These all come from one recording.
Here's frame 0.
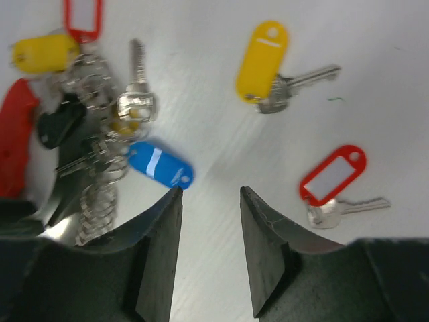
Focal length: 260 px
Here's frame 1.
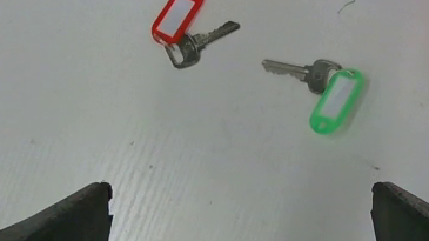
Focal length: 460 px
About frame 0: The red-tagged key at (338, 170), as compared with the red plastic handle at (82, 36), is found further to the right in the image.
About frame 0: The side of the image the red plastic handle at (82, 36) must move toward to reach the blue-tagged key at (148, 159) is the right.
